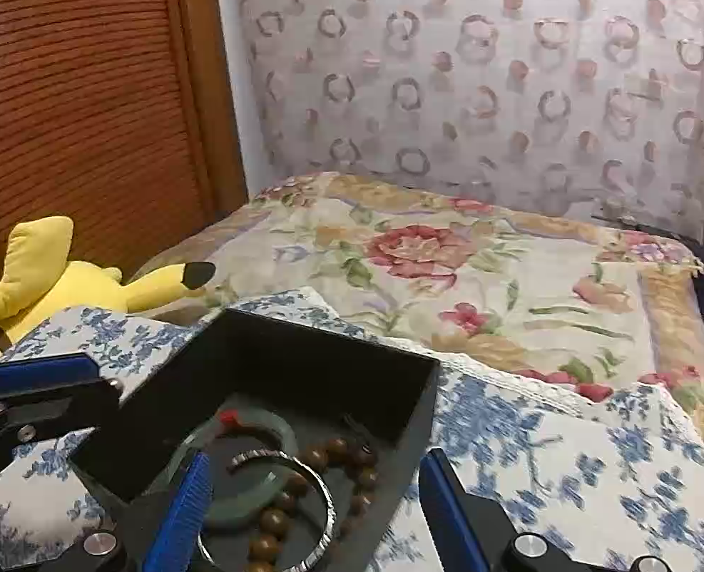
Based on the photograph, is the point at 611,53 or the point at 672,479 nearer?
the point at 672,479

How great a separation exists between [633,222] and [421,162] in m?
1.02

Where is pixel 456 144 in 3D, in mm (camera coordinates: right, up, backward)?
(475, 646, -1880)

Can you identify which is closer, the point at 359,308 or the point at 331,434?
the point at 331,434

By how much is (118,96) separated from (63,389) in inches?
41.60

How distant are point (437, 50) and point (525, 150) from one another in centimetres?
56.8

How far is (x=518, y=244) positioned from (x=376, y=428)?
954 mm

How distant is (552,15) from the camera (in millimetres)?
1430

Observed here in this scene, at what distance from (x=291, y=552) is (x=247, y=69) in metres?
2.28

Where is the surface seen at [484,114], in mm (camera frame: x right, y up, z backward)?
(583, 761, -1766)

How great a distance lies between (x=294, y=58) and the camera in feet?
6.30

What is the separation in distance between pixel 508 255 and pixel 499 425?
2.805ft

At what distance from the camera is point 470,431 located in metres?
0.23

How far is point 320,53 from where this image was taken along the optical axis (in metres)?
1.87

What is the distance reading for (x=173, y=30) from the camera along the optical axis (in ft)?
3.33

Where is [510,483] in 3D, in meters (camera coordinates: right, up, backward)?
(0.083, -0.097, -0.197)

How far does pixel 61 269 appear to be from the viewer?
0.58 meters

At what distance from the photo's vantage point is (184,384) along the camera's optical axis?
219mm

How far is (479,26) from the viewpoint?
5.168ft

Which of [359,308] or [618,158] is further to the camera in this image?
[618,158]

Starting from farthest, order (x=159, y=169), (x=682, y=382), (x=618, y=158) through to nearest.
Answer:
(x=618, y=158)
(x=159, y=169)
(x=682, y=382)

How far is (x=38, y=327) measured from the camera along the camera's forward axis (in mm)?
356

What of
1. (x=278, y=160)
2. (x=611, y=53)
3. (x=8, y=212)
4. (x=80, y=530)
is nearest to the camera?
(x=80, y=530)
